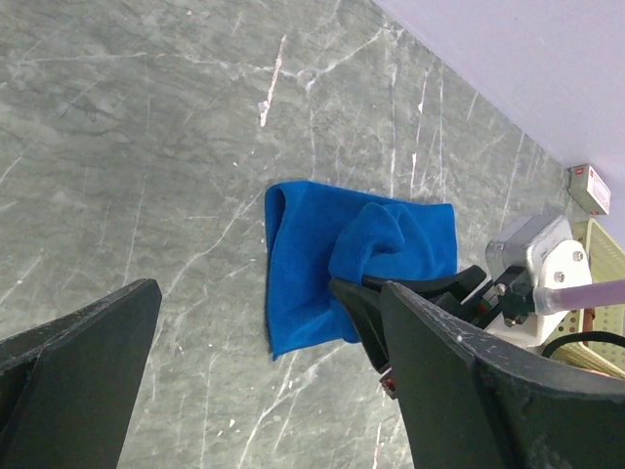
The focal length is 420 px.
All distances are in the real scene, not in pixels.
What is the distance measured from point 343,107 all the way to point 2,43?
31.7 centimetres

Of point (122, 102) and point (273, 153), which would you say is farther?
point (273, 153)

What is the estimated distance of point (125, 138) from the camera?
0.32 m

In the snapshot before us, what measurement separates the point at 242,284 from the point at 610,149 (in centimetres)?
74.6

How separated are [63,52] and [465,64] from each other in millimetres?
527

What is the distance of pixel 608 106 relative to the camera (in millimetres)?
665

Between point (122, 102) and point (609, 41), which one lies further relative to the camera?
point (609, 41)

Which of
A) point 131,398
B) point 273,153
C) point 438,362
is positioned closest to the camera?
point 438,362

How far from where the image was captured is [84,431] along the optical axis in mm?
92

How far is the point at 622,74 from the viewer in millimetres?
597

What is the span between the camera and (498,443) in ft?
0.23

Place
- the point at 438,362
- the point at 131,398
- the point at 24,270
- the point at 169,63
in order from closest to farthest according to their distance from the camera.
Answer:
the point at 438,362 → the point at 131,398 → the point at 24,270 → the point at 169,63

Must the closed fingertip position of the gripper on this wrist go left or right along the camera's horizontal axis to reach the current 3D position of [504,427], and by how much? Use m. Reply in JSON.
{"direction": "right", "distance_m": 0.046}

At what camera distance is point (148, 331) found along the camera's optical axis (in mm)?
137

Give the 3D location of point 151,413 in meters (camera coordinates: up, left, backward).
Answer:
(-0.139, 0.125, -0.317)

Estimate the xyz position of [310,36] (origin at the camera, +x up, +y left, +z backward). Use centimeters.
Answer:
(21.0, 0.3, -44.9)

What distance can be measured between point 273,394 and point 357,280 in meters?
0.14

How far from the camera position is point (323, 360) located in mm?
429

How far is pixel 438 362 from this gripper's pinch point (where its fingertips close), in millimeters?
70

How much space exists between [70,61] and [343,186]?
279 mm

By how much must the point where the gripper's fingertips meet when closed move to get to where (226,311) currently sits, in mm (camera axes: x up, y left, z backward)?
(-48, 60, -215)

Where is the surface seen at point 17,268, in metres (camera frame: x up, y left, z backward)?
(-0.023, 0.198, -0.267)

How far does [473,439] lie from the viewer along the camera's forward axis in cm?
7.9

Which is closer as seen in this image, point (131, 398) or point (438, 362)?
point (438, 362)

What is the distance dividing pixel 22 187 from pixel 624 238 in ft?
3.54

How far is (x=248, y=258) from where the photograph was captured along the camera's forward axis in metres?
0.38

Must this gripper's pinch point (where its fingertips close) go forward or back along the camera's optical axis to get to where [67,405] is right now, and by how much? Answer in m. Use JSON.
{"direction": "back", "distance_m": 0.064}
